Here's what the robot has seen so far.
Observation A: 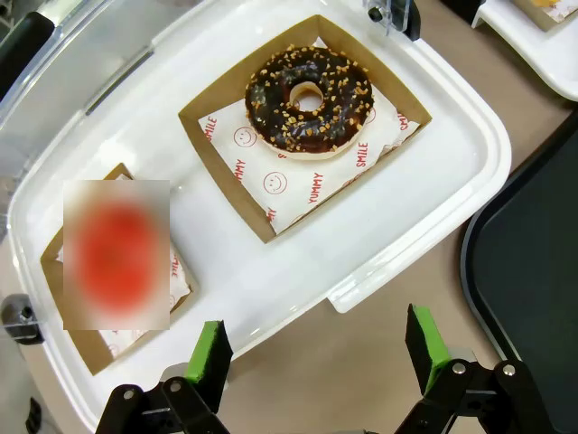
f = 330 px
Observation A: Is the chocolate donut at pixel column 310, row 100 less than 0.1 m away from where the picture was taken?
No.

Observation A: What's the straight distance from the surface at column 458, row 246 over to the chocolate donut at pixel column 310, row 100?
0.159 m.

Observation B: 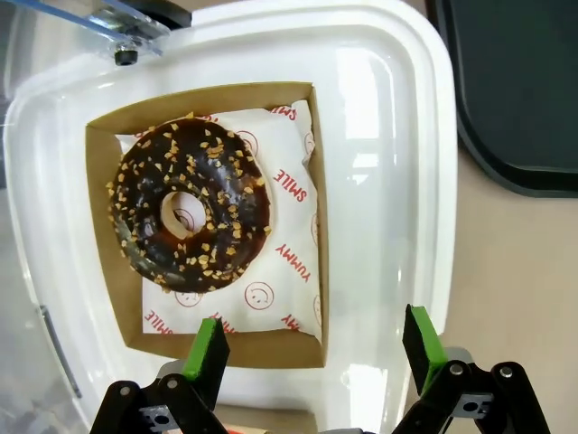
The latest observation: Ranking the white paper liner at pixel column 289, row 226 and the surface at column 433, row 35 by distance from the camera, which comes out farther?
The white paper liner at pixel column 289, row 226.

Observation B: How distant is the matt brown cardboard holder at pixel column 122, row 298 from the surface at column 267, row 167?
0.122 m.

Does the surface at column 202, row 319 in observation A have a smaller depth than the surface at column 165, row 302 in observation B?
No.

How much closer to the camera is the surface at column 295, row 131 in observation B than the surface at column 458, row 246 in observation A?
0.058 m.

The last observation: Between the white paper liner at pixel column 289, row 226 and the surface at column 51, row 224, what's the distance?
0.191 m.

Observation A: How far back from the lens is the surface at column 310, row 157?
0.233 m.

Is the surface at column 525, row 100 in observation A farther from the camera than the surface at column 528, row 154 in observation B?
Yes.

